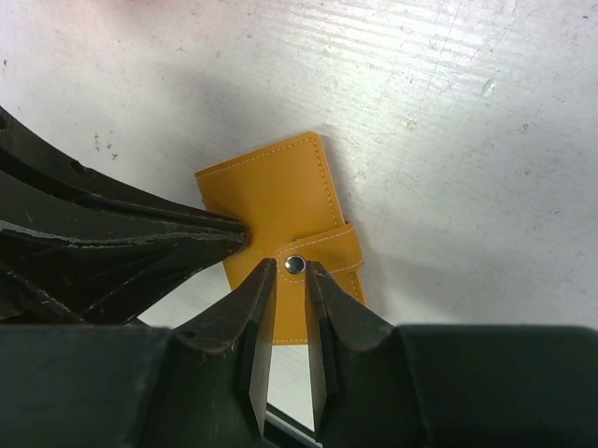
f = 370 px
what sideways move puts the gripper in line with the small metal stud in millimetres? A rough figure will do.
Answer: right: 2 mm
fingertips to the small metal stud, forward component along the gripper's pointing direction only in millimetres? A rough figure will do.
Answer: roughly 19 mm
